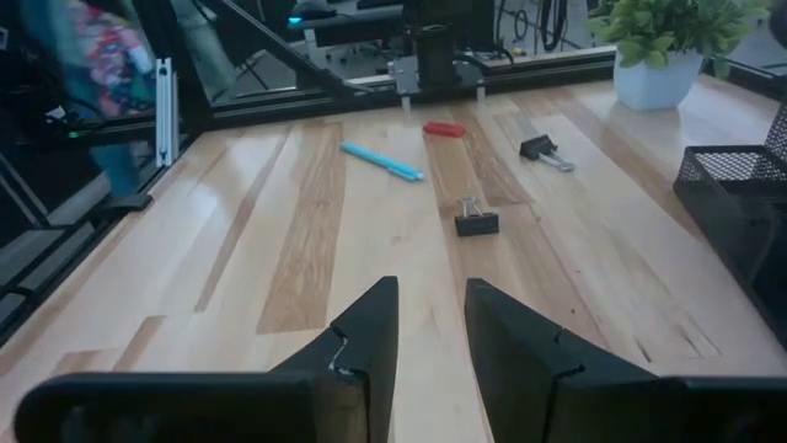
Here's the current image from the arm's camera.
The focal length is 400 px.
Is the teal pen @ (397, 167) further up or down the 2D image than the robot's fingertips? Up.
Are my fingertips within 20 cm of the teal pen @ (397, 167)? No.
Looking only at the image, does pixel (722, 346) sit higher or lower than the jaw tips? Lower.
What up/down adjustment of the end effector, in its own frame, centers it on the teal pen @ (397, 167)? Down 3.7 cm.
